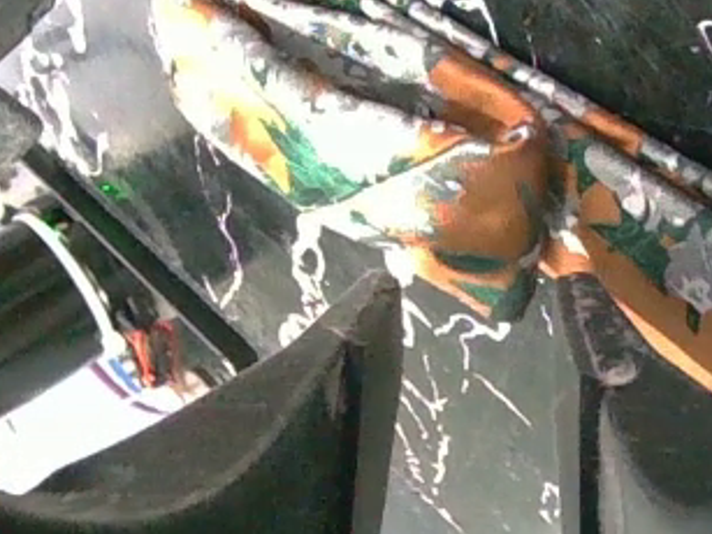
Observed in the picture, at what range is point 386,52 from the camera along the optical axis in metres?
0.159

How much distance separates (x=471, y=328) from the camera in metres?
0.218

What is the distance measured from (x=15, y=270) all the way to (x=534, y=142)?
28.2cm

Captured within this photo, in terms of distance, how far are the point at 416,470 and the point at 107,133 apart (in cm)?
14.5

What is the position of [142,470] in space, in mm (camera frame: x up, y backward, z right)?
(-15, -80, -15)

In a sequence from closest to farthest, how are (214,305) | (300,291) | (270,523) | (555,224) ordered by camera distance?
(270,523)
(555,224)
(300,291)
(214,305)

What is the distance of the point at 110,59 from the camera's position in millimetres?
297

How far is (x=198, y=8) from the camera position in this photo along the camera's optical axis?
171mm

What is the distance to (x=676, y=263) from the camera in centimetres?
13.6

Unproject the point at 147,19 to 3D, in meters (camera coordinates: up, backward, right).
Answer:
(0.063, -0.263, -0.052)

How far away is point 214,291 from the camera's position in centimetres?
33.8

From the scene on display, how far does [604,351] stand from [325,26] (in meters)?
0.081

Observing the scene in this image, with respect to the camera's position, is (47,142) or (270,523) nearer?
(270,523)

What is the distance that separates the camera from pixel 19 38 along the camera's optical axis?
0.723 feet

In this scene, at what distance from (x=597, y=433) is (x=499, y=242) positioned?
0.059 metres

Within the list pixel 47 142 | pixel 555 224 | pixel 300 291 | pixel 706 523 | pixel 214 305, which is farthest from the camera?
pixel 47 142

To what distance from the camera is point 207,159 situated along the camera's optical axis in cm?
28.3

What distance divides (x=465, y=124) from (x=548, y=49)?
0.018m

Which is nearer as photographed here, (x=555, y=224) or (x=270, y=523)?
(x=270, y=523)

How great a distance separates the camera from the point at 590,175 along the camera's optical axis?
0.144 meters

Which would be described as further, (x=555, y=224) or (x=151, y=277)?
(x=151, y=277)

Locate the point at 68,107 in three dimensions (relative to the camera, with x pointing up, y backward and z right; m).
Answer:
(0.054, -0.350, -0.094)

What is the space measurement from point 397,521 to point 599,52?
21.0 centimetres
